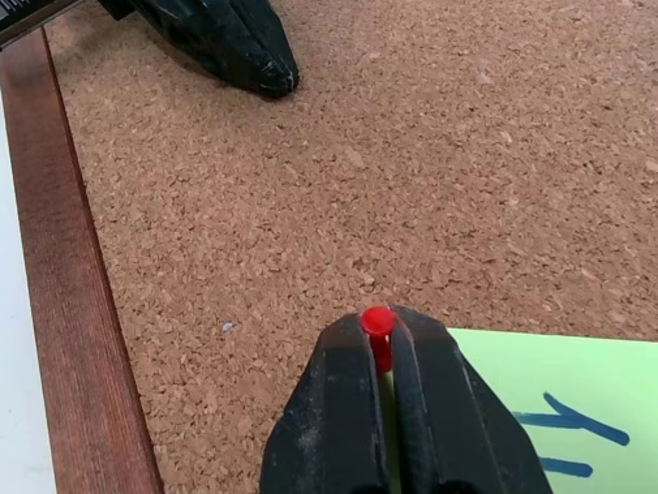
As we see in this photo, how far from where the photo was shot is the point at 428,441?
6.4 cm

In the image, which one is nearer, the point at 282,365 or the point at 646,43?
the point at 282,365

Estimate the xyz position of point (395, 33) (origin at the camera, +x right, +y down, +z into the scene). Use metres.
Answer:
(0.022, -0.070, 0.171)

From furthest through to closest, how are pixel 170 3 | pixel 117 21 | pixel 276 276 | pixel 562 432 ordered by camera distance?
1. pixel 117 21
2. pixel 170 3
3. pixel 276 276
4. pixel 562 432

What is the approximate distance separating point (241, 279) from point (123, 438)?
4.1cm

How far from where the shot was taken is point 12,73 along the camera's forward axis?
0.578 ft

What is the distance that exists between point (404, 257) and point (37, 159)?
109 mm

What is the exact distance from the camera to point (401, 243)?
121 millimetres

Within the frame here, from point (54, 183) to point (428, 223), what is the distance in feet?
0.333

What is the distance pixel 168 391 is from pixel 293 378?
2.6cm

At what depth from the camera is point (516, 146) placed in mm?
135

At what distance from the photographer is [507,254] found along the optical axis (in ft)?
0.380

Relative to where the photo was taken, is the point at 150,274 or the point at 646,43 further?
the point at 646,43

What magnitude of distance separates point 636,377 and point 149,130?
139 mm

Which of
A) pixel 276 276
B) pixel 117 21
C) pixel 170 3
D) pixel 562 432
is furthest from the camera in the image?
pixel 117 21

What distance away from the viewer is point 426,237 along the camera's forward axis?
0.121 m

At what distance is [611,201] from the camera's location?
0.122m

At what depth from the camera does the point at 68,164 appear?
14.5 centimetres

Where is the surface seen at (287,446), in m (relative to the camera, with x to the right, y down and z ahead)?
(-0.005, 0.026, 0.066)

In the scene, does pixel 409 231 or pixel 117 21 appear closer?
pixel 409 231

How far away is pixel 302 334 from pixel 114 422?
41 millimetres

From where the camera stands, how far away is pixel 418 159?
136mm

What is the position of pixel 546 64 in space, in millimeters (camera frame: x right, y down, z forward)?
(64, -54, 154)
